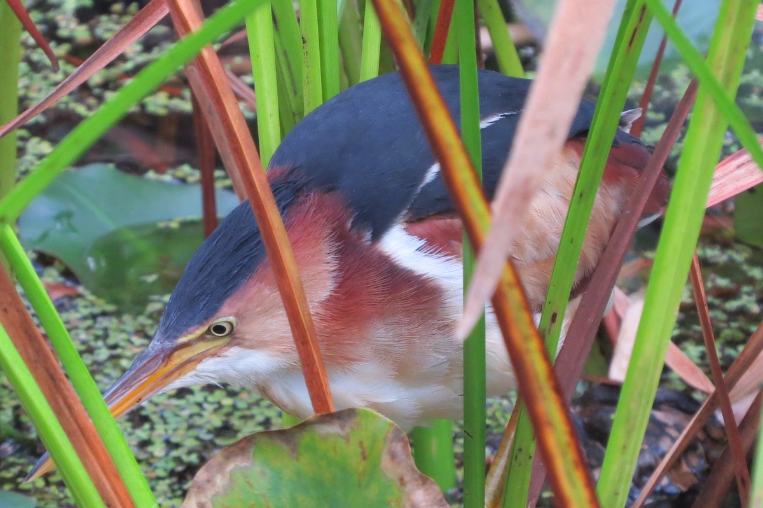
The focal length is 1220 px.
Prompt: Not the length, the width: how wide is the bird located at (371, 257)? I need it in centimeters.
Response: Around 9.8 cm across.

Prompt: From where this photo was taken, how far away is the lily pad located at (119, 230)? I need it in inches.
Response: 20.2 in from the camera.

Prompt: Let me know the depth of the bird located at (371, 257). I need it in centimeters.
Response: The camera is 35.4 cm from the bird located at (371, 257).

